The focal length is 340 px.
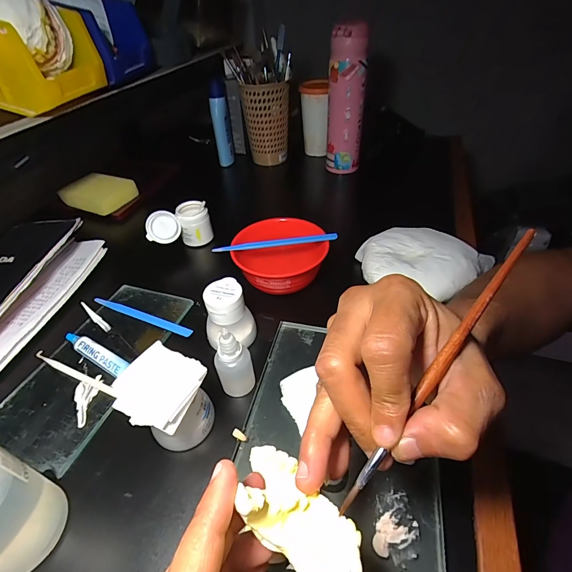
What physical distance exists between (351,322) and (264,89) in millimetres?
531

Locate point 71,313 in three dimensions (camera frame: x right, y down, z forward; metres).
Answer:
(-0.241, 0.031, 0.381)

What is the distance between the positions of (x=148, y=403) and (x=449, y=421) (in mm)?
189

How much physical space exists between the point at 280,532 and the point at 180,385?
0.128 meters

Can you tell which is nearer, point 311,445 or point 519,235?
point 311,445

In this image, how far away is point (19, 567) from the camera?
218mm

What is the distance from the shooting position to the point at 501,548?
213 mm

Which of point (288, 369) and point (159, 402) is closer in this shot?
point (159, 402)

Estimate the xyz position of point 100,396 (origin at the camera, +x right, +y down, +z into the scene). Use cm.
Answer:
(-16.9, 10.1, 30.7)

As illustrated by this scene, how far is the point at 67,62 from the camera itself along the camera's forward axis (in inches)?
14.98

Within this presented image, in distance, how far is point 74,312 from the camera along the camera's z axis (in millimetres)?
381

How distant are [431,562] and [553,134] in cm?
97.9

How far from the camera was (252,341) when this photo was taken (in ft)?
1.123

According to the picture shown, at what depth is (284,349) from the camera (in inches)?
13.23

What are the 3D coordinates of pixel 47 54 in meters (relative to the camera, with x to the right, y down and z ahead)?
(-0.248, -0.240, 0.351)

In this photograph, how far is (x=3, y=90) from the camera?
352 millimetres

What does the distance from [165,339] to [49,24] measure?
34.0 centimetres

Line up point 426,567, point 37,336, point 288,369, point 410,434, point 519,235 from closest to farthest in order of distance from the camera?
point 410,434 → point 426,567 → point 288,369 → point 37,336 → point 519,235

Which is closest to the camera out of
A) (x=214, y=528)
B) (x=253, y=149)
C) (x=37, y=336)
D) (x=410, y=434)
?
(x=214, y=528)

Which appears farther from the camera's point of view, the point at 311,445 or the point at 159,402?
the point at 159,402

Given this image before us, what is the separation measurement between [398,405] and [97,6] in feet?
1.932

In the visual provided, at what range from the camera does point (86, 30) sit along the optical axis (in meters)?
0.379

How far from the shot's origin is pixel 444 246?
37.6 centimetres
